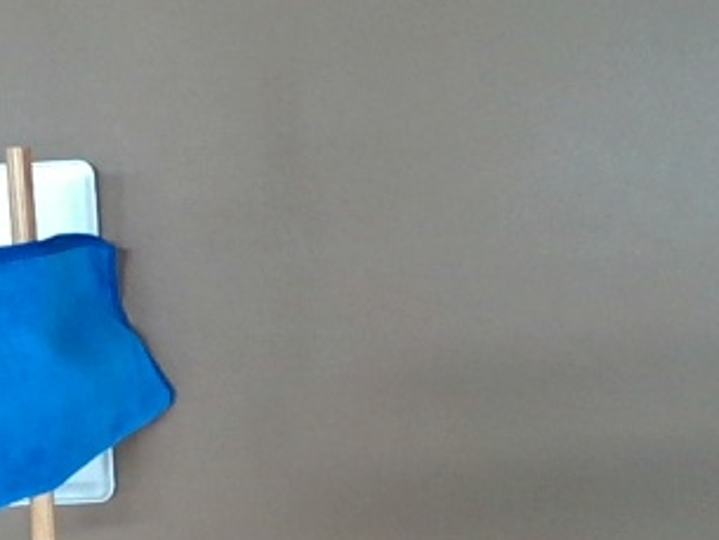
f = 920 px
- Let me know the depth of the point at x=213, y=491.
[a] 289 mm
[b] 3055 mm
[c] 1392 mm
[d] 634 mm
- d
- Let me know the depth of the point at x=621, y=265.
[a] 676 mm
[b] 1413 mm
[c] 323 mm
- a
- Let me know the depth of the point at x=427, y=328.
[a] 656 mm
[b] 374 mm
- a
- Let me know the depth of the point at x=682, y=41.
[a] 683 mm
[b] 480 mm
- a
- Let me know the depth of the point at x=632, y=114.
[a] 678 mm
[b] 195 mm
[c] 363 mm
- a
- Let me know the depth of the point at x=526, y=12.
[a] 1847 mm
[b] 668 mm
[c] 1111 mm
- b
